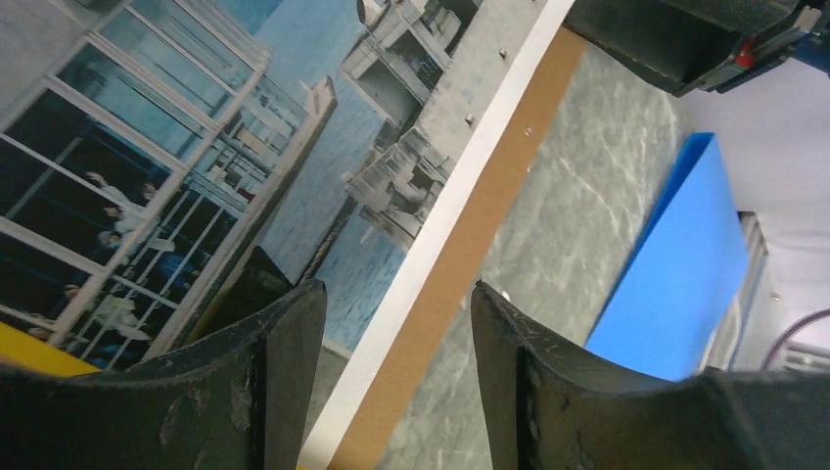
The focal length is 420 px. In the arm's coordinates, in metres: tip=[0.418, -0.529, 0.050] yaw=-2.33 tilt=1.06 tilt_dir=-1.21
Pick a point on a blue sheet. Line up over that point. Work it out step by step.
Blue sheet: at (684, 273)
Going straight down, the gripper lands at: (362, 282)
Offset right in the picture ≈ 0.305 m
Offset up in the picture ≈ -0.007 m (measured in the arm's xy plane; from this camera angle, the point appears above the landing spot)
Picture right, in the arm's axes = (cos(yaw), sin(yaw)) = (cos(-2.33), sin(-2.33)) = (-0.688, -0.725)
Picture up, in the arm's axes = (-sin(yaw), cos(yaw)) = (0.725, -0.688)
Move = offset right · picture right + offset up · picture up = 0.305 · (-0.688, -0.725) + (-0.007) · (0.725, -0.688) = (-0.215, -0.216) m
Target = tip + move = (0.418, -0.529) + (-0.215, -0.216) = (0.203, -0.745) m
Length of the move = √((-0.215)² + (-0.216)²) = 0.305 m
Already lined up (within 0.02 m)? 0.305 ≥ 0.02, so no
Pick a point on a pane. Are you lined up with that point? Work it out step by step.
Pane: at (93, 73)
Going straight down, the gripper lands at: (362, 282)
Offset right in the picture ≈ -0.087 m
Offset up in the picture ≈ 0.061 m
Picture right, in the arm's axes = (cos(yaw), sin(yaw)) = (cos(-2.33), sin(-2.33)) = (-0.688, -0.725)
Picture up, in the arm's axes = (-sin(yaw), cos(yaw)) = (0.725, -0.688)
Move = offset right · picture right + offset up · picture up = -0.087 · (-0.688, -0.725) + 0.061 · (0.725, -0.688) = (0.104, 0.021) m
Target = tip + move = (0.418, -0.529) + (0.104, 0.021) = (0.522, -0.508) m
Length of the move = √(0.104² + 0.021²) = 0.106 m
Lined up (within 0.02 m)? 0.106 ≥ 0.02, so no
